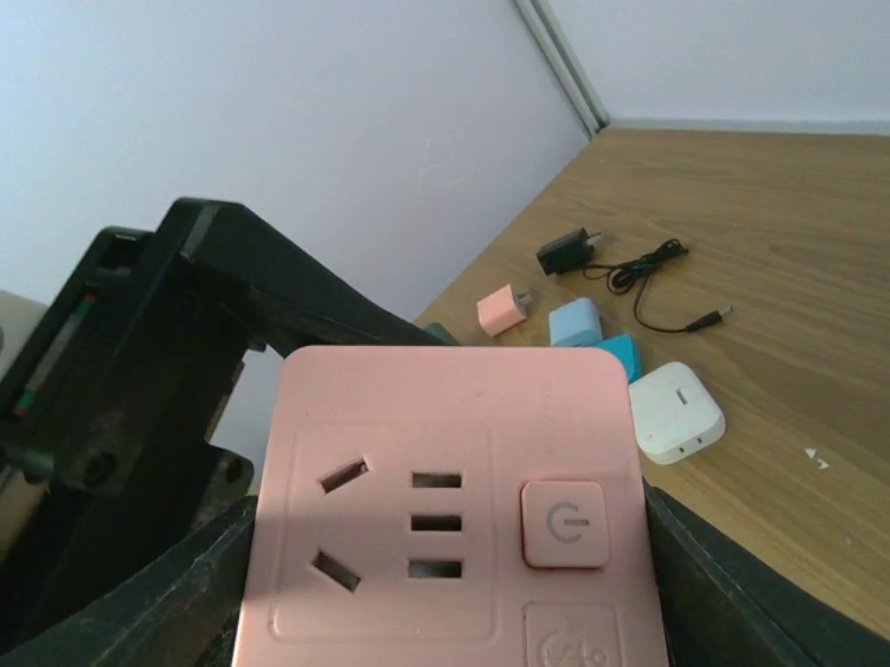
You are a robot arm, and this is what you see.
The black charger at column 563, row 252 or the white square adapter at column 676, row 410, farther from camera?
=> black charger
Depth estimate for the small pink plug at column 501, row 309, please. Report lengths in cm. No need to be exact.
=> 55
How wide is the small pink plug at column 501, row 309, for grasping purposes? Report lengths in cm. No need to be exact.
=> 4
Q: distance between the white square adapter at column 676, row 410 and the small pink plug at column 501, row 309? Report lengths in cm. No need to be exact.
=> 22
